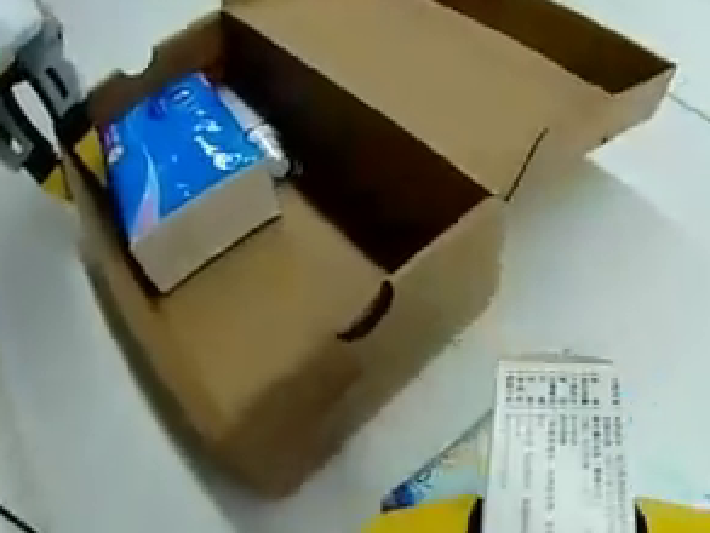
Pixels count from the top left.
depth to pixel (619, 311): 27 centimeters
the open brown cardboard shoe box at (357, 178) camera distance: 31 centimeters
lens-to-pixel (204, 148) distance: 31 centimeters
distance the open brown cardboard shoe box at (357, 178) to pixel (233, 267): 10 centimeters
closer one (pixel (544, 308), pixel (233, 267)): Pixel (544, 308)
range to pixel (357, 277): 30 centimeters
